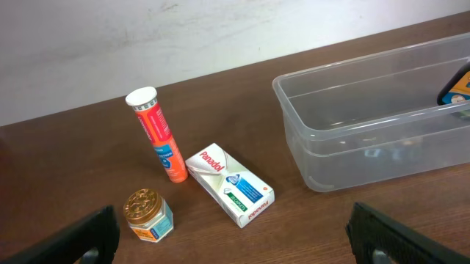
Assuming the axes x forward, y left, z up, what is the location of the slim orange tube in centimetres relative to the camera?
=> (25.5, 10.1, 3.6)
Determine the vector, in centimetres, from the camera's origin to the little gold-lidded jar, with components along x forward, y left, z up.
=> (24.3, 9.0, -8.1)
